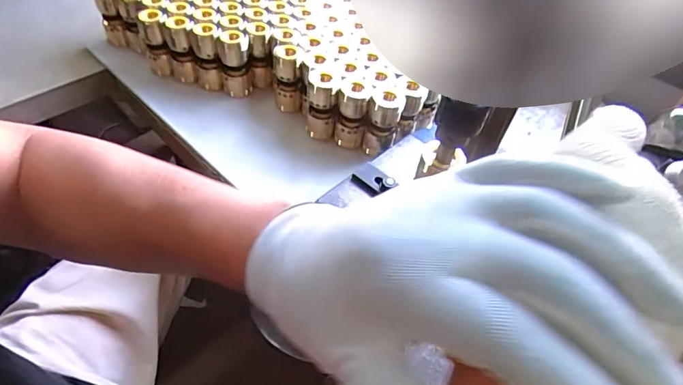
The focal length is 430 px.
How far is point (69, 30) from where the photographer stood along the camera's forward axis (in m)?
0.695

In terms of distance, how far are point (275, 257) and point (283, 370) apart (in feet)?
3.292

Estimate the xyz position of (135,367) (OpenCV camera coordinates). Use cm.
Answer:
(-27.2, 23.0, 56.0)

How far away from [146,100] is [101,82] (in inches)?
3.76

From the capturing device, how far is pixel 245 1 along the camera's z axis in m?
0.646

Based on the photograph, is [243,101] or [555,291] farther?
[243,101]

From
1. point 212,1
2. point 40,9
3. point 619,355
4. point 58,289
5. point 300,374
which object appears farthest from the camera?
point 300,374

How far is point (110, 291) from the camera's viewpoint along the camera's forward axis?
563mm

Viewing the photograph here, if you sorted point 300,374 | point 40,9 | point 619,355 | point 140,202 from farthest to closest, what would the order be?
point 300,374 → point 40,9 → point 140,202 → point 619,355

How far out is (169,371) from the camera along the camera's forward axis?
1112mm

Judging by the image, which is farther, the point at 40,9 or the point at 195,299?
the point at 195,299

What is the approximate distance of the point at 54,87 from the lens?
0.638m

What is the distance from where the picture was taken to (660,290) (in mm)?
135

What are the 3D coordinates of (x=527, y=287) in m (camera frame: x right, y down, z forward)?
(0.058, 0.030, 0.133)

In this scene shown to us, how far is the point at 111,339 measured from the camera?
0.548 m

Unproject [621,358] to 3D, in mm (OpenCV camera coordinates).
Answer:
(83, 49, 126)

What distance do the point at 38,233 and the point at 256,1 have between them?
48.5cm

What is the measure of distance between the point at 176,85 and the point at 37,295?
33.4 cm

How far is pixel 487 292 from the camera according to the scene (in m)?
0.135

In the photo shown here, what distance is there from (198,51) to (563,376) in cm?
59.0

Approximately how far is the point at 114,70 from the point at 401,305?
65.7 centimetres

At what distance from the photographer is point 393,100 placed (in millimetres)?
520

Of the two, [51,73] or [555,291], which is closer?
[555,291]
